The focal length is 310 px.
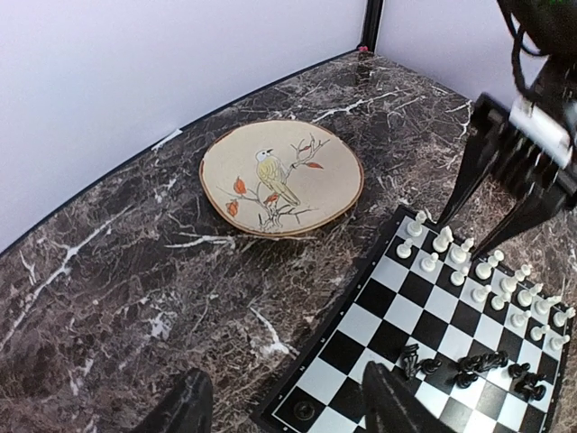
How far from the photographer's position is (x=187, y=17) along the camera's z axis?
1.225 feet

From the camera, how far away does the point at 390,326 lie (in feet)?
0.867

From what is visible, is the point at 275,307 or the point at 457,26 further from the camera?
the point at 457,26

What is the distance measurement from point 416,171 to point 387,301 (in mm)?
216

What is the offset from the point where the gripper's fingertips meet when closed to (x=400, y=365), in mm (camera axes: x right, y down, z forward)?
(104, 78, 149)

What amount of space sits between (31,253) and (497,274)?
1.921 feet

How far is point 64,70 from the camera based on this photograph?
292 millimetres

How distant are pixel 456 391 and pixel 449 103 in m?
0.535

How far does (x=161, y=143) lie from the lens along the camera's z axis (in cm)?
45.1

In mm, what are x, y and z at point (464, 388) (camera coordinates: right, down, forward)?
(169, 156, 220)

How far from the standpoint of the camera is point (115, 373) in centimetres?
24.6

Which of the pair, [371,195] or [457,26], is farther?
[457,26]

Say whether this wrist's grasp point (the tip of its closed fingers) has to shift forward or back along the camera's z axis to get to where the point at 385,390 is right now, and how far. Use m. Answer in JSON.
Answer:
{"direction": "back", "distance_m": 0.020}

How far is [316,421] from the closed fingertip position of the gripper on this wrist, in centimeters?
16.8

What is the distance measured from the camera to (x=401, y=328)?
0.262 meters

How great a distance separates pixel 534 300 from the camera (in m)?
0.267

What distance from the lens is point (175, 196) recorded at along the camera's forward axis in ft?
1.250

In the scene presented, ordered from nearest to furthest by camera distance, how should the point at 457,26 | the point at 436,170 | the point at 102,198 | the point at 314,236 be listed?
the point at 314,236 → the point at 102,198 → the point at 436,170 → the point at 457,26

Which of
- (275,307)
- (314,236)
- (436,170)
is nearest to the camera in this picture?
(275,307)

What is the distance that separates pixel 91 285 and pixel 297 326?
23.3cm

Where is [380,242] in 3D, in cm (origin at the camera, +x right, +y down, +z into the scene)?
(10.8, 2.6, 32.3)

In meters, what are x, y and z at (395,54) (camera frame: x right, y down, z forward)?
(0.305, -0.435, 0.711)

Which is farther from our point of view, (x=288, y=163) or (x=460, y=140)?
(x=460, y=140)

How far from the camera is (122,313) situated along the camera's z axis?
0.933ft

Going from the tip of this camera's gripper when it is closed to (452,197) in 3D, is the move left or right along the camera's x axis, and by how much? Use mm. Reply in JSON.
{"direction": "right", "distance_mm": 121}

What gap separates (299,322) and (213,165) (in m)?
0.221

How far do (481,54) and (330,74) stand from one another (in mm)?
362
